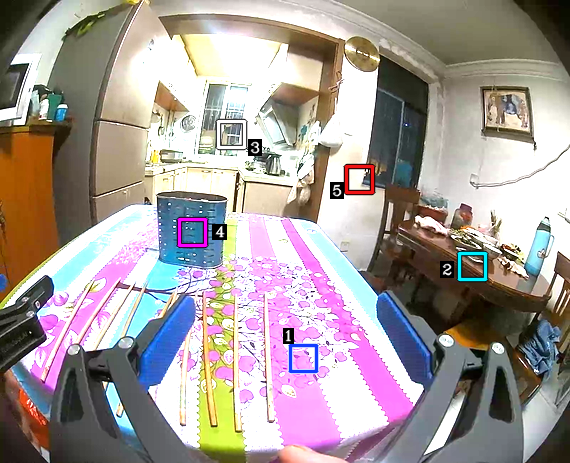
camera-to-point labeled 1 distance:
258 mm.
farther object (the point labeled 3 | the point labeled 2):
The point labeled 3.
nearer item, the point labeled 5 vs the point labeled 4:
The point labeled 4.
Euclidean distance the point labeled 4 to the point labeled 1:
300 mm.
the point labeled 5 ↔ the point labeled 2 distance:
1264 mm.
